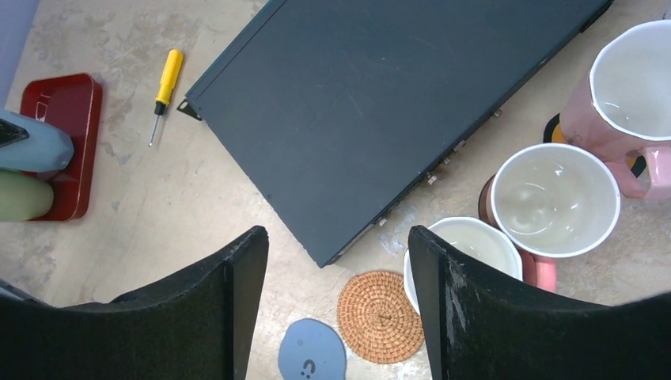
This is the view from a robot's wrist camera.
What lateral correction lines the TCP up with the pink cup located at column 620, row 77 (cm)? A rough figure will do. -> right: 22 cm
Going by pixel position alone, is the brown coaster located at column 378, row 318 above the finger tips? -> no
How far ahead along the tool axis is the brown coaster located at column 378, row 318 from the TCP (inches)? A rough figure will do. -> 2 in
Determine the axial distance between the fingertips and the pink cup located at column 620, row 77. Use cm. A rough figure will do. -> 16 cm
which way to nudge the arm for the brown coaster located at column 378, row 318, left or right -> right
